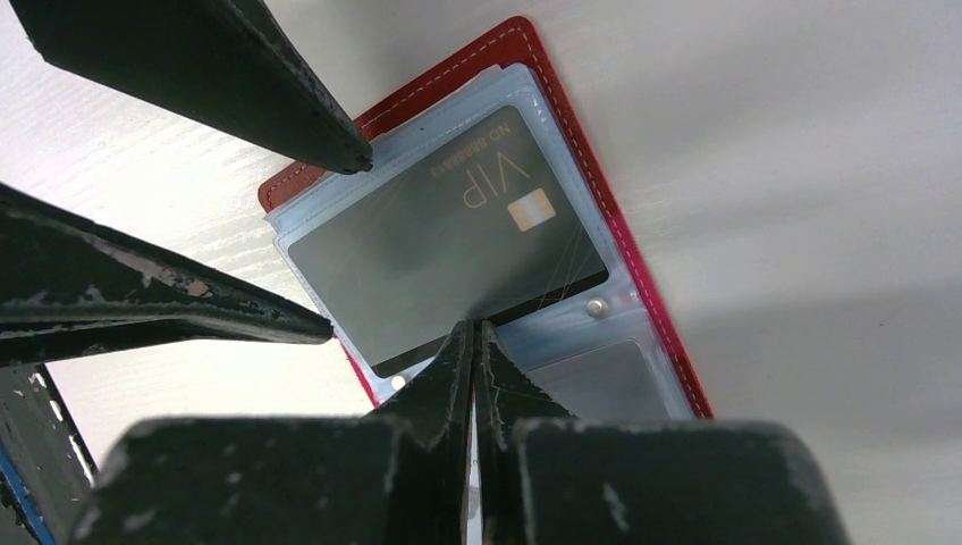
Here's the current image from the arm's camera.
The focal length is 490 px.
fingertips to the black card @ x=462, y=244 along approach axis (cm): 1.5
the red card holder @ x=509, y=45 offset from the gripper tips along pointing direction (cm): 4.8
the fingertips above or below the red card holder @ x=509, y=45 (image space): below
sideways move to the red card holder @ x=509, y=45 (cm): right 1.0
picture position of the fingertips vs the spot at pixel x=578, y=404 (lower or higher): higher
